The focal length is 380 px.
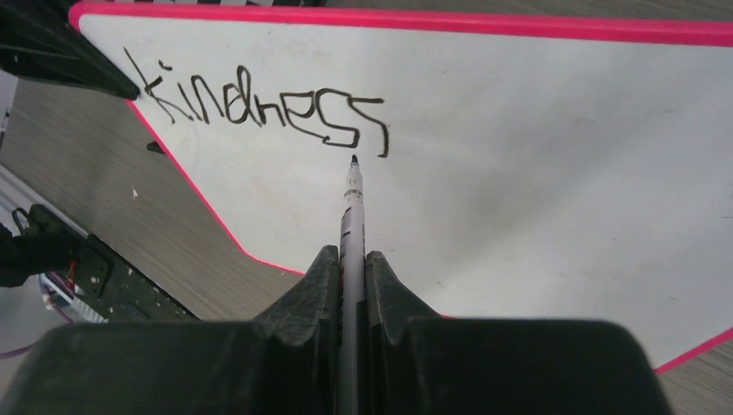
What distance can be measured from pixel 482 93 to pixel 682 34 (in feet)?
0.220

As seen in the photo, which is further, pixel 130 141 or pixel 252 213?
pixel 130 141

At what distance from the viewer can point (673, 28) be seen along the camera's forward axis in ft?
0.394

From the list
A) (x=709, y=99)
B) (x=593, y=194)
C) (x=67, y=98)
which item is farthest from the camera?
(x=67, y=98)

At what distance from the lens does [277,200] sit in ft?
1.018

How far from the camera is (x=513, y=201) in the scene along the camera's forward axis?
210mm

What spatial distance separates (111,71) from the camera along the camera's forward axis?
9.46 inches

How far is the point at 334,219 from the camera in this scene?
0.301m

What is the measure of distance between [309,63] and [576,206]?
6.14 inches

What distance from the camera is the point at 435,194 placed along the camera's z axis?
0.756 ft

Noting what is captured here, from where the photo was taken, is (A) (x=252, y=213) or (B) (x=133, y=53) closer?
(B) (x=133, y=53)

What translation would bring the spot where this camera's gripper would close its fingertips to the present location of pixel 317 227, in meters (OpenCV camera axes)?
(-0.035, -0.005, 0.172)

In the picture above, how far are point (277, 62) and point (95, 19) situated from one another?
0.119m

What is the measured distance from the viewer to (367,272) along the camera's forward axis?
118 mm

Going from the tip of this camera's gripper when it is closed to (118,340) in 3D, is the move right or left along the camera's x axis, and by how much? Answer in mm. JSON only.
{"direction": "left", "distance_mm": 19}

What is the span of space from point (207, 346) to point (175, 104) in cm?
25.9

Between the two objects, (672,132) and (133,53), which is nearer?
(672,132)

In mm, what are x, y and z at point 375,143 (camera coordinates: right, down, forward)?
(8, -39, 213)

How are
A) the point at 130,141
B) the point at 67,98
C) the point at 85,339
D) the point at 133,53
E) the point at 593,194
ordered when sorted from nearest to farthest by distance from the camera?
the point at 85,339 → the point at 593,194 → the point at 133,53 → the point at 130,141 → the point at 67,98

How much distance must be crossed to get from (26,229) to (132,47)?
595mm

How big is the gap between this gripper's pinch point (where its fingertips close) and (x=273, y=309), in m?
0.063

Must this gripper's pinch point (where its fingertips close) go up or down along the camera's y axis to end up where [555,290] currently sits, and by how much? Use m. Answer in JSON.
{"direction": "down", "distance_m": 0.037}

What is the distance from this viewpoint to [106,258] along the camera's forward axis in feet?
1.869

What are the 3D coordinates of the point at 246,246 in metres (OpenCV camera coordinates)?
(-0.129, 0.039, 0.418)

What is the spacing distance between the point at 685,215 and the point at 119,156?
643 mm

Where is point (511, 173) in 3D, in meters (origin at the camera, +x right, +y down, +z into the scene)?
(0.077, -0.020, 0.193)

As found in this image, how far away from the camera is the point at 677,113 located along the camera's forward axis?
140mm
